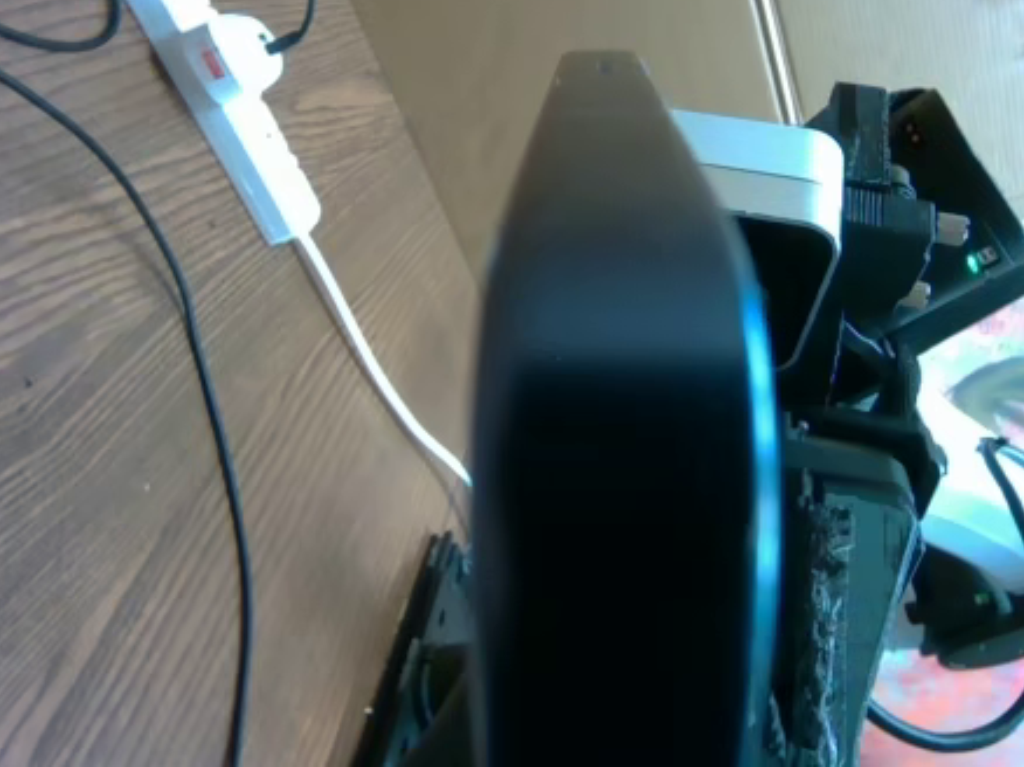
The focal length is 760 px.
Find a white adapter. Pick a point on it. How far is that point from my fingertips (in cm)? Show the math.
Where the fingertips would meet: at (592, 617), depth ~ 9.5 cm
White adapter: at (220, 66), depth ~ 47.8 cm
Forward = object depth - fingertip depth = 47.8 - 9.5 = 38.3 cm
Right of the fingertips ~ -23.9 cm
Down from the fingertips ~ -21.2 cm
Distance = sqrt(forward**2 + right**2 + down**2) = sqrt(38.3**2 + (-23.9)**2 + (-21.2)**2) = 49.9 cm
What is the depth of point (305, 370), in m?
0.55
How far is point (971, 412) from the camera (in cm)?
109.8
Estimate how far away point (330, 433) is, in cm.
56.0
